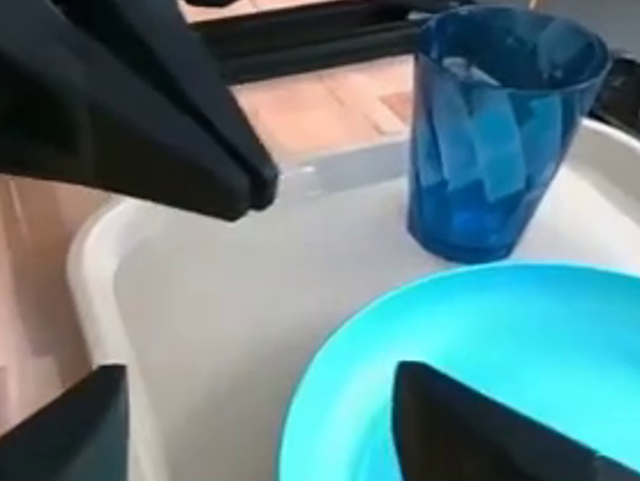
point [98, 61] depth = 152 millimeters
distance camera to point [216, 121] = 161 millimeters
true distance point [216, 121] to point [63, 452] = 102 millimeters
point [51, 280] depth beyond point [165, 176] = 224 millimeters
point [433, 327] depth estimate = 359 millimeters
